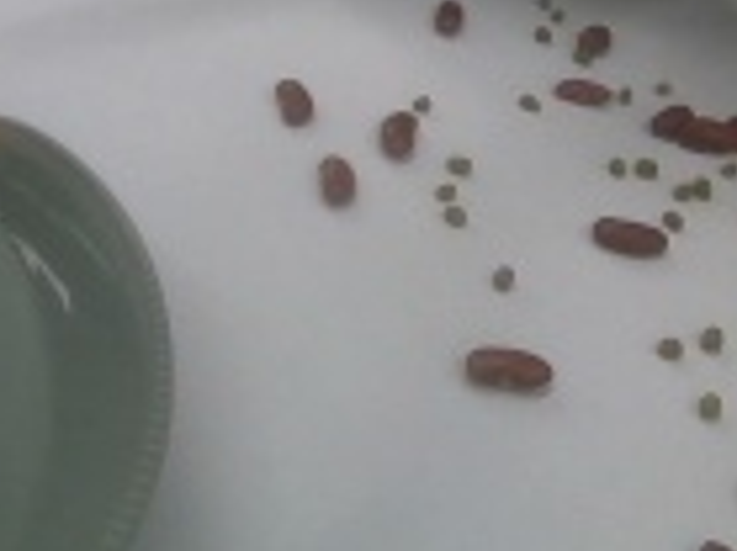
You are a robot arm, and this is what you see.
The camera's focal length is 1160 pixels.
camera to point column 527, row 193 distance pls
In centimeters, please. Somewhere near 28.3 cm.
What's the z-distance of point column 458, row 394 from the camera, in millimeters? It's 232 mm away.
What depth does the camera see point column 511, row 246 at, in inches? About 10.5 in from the camera.
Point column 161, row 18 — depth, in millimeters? I'd estimate 316 mm.
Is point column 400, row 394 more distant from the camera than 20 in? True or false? false
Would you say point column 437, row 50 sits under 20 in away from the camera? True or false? true
